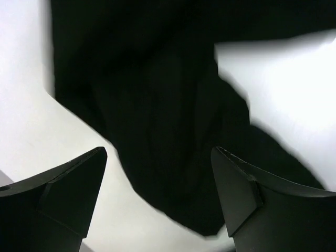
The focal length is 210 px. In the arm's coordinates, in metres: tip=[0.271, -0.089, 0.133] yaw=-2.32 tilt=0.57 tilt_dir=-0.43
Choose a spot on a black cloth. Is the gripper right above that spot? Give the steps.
Black cloth: pixel (157, 94)
Spot straight below the gripper: (178, 112)
Error right in the image ~ -0.025 m
Error up in the image ~ 0.020 m
Image right, in the arm's axes = (cos(yaw), sin(yaw)) = (cos(-2.32), sin(-2.32)) = (-0.681, -0.732)
Image up, in the arm's axes = (-sin(yaw), cos(yaw)) = (0.732, -0.681)
Move = error right * image right + error up * image up = -0.025 * (-0.681, -0.732) + 0.020 * (0.732, -0.681) = (0.032, 0.005) m
Target = tip + move = (0.271, -0.089) + (0.032, 0.005) = (0.303, -0.084) m
Distance to move = sqrt(0.032**2 + 0.005**2) = 0.032 m
Lined up (within 0.02 m)? 0.032 >= 0.02, so no
